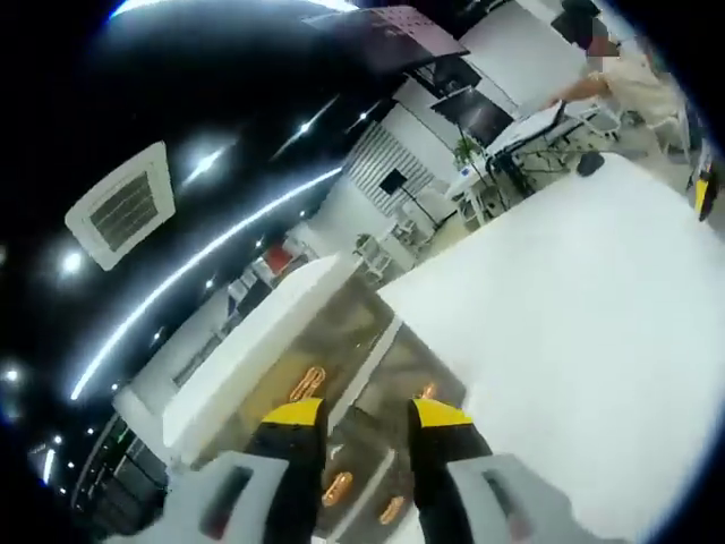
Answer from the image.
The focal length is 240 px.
**distance camera the point at [276, 117]**
7.4 feet

**Could you estimate how far the point at [270, 262] is from the camera?**
16.6 feet

**What's the range from the camera to the point at [412, 281]?**
2.6 feet

**The point at [366, 202] further away than the point at [276, 380]?**
yes

**Estimate how far the point at [276, 380] lies from the point at [276, 117] in the physical scene.**
10.5 feet

**What's the depth to the point at [436, 141]?**
12.7 feet

